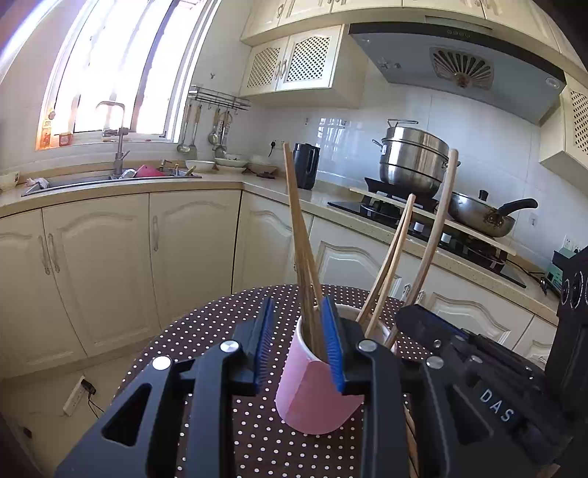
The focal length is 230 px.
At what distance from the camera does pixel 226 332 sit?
0.915 feet

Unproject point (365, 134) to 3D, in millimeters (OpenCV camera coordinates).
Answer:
(414, -661, 1181)

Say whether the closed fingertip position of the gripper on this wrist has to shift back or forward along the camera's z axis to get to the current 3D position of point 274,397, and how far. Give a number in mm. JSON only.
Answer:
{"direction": "forward", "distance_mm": 71}

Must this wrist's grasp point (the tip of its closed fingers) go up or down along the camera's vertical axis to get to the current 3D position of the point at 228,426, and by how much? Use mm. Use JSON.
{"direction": "down", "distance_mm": 18}

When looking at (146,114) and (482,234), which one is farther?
(146,114)

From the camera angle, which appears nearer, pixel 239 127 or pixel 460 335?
pixel 460 335

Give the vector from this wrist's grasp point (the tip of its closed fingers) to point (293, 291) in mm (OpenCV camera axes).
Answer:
(-4, 48, 279)

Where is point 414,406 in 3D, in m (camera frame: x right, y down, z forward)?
(0.046, 0.063, 0.063)

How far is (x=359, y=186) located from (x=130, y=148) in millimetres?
1386

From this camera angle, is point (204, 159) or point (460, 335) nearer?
point (460, 335)

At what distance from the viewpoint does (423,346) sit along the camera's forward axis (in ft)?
0.38

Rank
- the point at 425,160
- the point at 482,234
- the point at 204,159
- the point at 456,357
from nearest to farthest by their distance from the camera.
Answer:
the point at 456,357
the point at 482,234
the point at 425,160
the point at 204,159

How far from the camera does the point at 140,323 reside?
79.8cm

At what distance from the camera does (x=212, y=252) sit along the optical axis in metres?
1.01

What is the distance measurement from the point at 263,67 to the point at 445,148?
4.017ft

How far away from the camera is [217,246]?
1025mm

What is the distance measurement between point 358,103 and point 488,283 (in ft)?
3.89

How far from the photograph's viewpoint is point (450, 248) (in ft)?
2.02

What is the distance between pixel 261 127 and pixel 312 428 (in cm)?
180.7

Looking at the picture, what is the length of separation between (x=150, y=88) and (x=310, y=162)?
1141 millimetres

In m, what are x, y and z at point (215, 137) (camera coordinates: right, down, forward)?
(-0.545, -0.740, 1.348)

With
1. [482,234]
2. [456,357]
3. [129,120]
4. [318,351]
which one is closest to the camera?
[456,357]

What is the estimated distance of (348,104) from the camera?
1.12 metres

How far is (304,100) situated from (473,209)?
45.33 inches

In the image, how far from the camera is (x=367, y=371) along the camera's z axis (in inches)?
2.86

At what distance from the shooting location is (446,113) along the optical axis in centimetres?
84.3

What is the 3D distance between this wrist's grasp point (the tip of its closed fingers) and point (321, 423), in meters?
0.13
